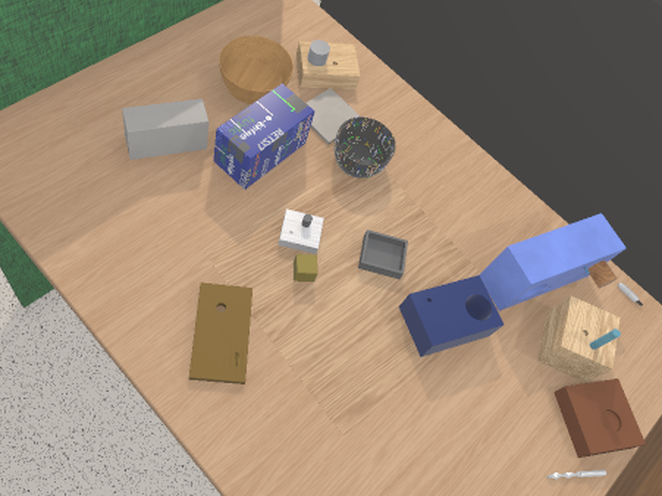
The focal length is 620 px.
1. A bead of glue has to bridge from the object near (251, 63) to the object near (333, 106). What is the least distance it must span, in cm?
3.9
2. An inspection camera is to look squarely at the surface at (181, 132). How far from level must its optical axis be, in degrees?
1
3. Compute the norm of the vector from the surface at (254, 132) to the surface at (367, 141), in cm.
23.4
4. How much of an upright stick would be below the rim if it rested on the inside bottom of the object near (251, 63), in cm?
4.4
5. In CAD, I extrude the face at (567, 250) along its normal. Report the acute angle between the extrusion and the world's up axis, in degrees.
0
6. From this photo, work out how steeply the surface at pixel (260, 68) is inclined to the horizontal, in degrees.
2
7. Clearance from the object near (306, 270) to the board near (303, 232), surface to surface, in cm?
1.8
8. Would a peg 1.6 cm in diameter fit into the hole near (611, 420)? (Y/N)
Y
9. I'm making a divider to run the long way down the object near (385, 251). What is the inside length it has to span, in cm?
6.1
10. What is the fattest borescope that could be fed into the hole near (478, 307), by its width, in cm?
4.2
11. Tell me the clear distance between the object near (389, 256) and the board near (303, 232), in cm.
7.0
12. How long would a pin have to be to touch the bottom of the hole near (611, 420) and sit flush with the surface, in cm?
0.5
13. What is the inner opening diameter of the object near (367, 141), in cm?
9.9
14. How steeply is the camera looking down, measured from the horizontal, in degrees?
60
